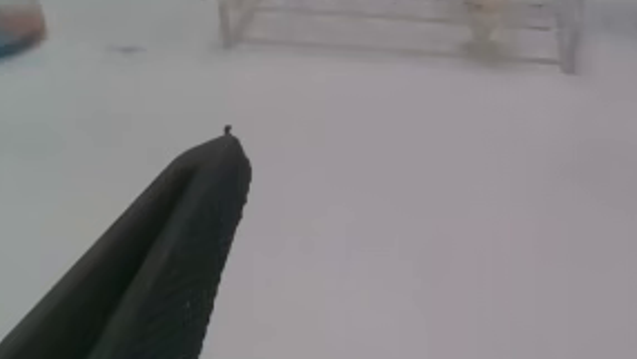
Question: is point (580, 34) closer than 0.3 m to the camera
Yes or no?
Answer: No

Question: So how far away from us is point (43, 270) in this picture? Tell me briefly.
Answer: Looks like 0.355 m.

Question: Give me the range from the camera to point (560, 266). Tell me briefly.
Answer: 0.330 m.

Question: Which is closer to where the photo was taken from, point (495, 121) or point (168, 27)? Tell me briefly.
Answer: Point (495, 121).

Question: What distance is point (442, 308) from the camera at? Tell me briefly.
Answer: The depth is 0.316 m.

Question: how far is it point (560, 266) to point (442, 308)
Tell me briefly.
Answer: They're about 0.063 m apart.

